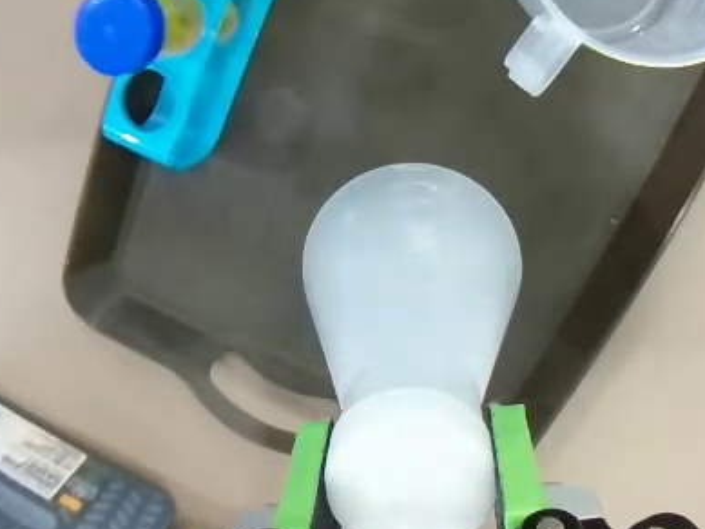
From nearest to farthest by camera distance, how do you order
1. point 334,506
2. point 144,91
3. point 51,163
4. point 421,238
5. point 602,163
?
point 334,506
point 421,238
point 144,91
point 602,163
point 51,163

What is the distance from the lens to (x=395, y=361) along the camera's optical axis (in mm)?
152

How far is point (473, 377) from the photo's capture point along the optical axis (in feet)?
0.52

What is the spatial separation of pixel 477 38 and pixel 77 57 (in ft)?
0.74

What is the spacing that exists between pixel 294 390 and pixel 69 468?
17.7cm

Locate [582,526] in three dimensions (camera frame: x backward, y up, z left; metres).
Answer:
(-0.104, -0.045, -0.040)

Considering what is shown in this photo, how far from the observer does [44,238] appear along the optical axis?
1.287ft

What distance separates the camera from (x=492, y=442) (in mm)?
134

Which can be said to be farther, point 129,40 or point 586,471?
point 586,471

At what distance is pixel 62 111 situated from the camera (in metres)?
0.36

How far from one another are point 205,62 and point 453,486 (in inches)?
8.63

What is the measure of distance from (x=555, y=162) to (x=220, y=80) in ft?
0.56

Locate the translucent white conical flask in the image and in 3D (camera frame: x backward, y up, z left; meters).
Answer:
(414, 298), at (-0.177, -0.009, -0.017)

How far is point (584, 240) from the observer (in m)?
0.33

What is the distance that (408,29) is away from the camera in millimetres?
310

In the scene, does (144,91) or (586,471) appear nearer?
(144,91)

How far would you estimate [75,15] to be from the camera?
0.34 metres

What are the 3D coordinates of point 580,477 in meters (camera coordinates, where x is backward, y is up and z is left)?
(-0.387, -0.135, -0.145)
